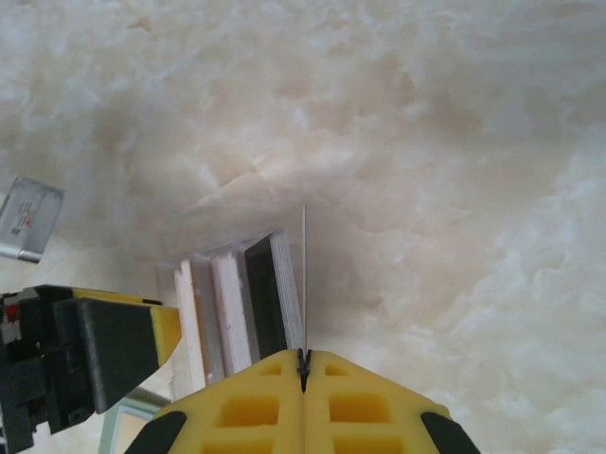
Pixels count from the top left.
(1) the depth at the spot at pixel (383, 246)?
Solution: Looks like 24.3cm.
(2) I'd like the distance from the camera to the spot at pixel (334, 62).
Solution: 26.5cm, roughly.
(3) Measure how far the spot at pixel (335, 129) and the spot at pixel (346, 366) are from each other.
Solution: Looks like 20.6cm.
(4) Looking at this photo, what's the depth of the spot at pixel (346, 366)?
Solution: Maybe 8.1cm.
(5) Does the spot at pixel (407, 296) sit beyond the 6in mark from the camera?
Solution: Yep.
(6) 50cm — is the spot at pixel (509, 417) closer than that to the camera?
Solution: Yep.
